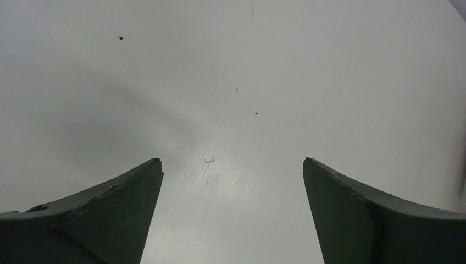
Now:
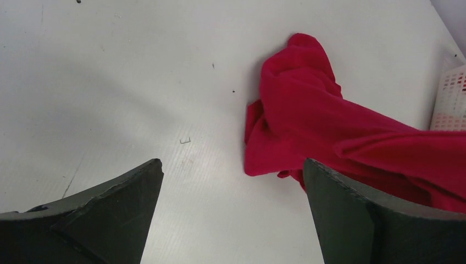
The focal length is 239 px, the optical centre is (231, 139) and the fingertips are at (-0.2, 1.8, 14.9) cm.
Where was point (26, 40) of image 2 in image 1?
[78, 72]
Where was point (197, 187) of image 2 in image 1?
[220, 205]
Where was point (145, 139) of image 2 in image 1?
[173, 158]
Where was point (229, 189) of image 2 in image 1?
[252, 207]
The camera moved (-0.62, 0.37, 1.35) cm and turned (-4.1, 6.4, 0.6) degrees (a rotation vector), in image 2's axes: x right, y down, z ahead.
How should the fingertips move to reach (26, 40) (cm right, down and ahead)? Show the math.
Same point in image 1: (78, 72)
Lens distortion: small
With the camera's turn undone = (78, 72) rotated by (4.1, -6.4, -0.6) degrees = (32, 48)
Shift in y = 48 - 40 = 8 px, too small to triangulate
Depth by eye ≈ 22.9 cm
Right of the camera = (x - centre x) × depth / focal length = (26 - 231) × 22.9 / 239 = -19.6 cm
Down from the camera = (y - centre y) × depth / focal length = (40 - 139) × 22.9 / 239 = -9.5 cm
From the fingertips = (right, down, depth) - fingertips = (-19.6, -9.5, 22.9) - (-0.2, 1.8, 14.9) = (-19.4, -11.3, 8.0) cm
Would closing now pinch that exact spot? no
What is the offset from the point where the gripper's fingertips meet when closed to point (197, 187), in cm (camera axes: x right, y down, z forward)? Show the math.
Same point in image 1: (220, 205)
Lens distortion: small
With the camera's turn undone = (220, 205) rotated by (4.1, -6.4, -0.6) degrees = (194, 188)
Shift in x = 194 - 197 = -3 px, too small to triangulate
Depth by eye ≈ 32.1 cm
Right of the camera = (x - centre x) × depth / focal length = (197 - 231) × 32.1 / 239 = -4.6 cm
Down from the camera = (y - centre y) × depth / focal length = (187 - 139) × 32.1 / 239 = 6.4 cm
From the fingertips = (right, down, depth) - fingertips = (-4.6, 6.4, 32.1) - (-0.2, 1.8, 14.9) = (-4.4, 4.6, 17.2) cm
Would closing now pinch that exact spot? no
